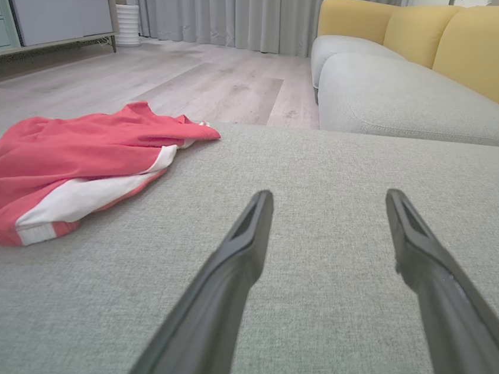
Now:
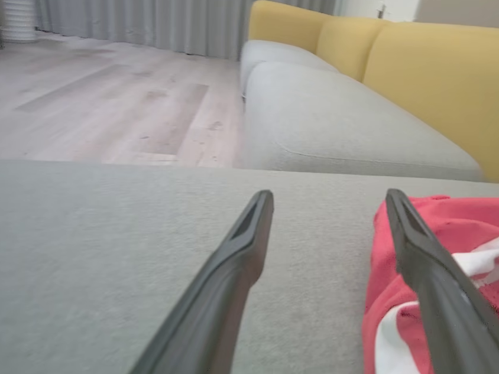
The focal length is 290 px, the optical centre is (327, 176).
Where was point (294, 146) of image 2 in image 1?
[372, 119]
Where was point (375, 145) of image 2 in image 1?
[447, 120]
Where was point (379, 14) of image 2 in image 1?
[450, 1]
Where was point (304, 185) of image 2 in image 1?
[389, 141]
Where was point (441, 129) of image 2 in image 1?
out of view
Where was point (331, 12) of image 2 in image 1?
[398, 3]
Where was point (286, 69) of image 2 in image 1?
[358, 58]
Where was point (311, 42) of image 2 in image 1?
[378, 34]
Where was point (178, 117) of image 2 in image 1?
[259, 107]
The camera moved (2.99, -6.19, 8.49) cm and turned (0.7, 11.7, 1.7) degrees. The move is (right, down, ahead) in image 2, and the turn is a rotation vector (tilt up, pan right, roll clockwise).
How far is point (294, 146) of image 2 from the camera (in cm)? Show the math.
Match in image 1: (372, 119)
Lens distortion: small
Without the rotation = (372, 119) rotated by (-0.7, -11.7, -1.7) degrees = (311, 123)
Shift in y = 123 - 146 = -23 px
Pixels from centre = 123 - 176 = -53 px
Depth = (focal length * move down - pixels from centre * move ahead) / shift = (290 * (-6.19) - (-53) * 8.49) / (-23) = (-1795.1 - (-449.97)) / (-23) = -1345.13 / (-23) = 58.5 cm
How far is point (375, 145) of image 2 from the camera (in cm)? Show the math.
Match in image 1: (447, 120)
Lens distortion: small
Without the rotation = (447, 120) rotated by (-0.7, -11.7, -1.7) degrees = (381, 124)
Shift in y = 124 - 145 = -21 px
Pixels from centre = 124 - 176 = -52 px
Depth = (focal length * move down - pixels from centre * move ahead) / shift = (290 * (-6.19) - (-52) * 8.49) / (-21) = (-1795.1 - (-441.48)) / (-21) = -1353.62 / (-21) = 64.5 cm
